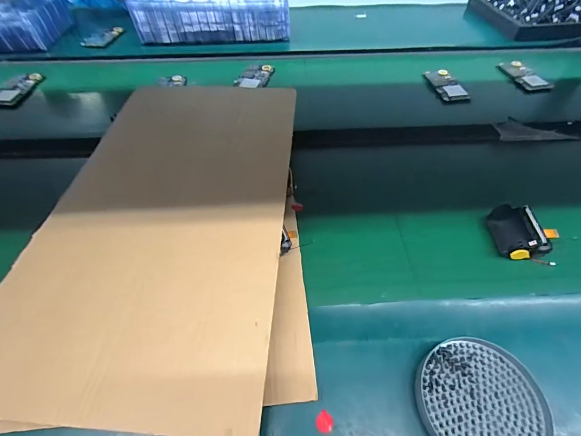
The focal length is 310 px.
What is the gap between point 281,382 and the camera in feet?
0.99

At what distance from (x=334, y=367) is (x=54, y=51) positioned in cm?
91.1

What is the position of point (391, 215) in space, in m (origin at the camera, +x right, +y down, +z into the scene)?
(0.149, -0.004, 0.456)

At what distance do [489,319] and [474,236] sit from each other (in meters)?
0.12

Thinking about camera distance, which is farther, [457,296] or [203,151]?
[203,151]

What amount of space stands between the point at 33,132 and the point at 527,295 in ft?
2.99

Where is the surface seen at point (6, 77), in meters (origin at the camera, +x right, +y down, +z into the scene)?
(-0.594, -0.293, 0.644)

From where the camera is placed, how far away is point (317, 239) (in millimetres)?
425

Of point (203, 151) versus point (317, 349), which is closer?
point (317, 349)

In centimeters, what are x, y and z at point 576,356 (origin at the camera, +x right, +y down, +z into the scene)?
(30.3, 14.7, 32.6)

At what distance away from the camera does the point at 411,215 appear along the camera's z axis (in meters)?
0.46

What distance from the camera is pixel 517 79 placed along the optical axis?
0.68 metres

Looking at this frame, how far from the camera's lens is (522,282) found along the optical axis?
379 mm

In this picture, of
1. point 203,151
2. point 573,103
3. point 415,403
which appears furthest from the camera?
point 573,103

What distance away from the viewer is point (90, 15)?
86.8cm

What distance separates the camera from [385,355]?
32.8 cm

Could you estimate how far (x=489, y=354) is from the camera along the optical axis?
1.051ft

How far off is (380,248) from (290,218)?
0.13 metres

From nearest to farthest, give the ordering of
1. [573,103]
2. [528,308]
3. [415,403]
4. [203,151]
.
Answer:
[415,403] → [528,308] → [203,151] → [573,103]

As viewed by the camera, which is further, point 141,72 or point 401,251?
point 141,72

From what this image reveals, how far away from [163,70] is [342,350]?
693 mm

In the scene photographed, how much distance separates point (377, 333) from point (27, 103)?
0.76 m

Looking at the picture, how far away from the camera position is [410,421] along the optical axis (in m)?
0.29
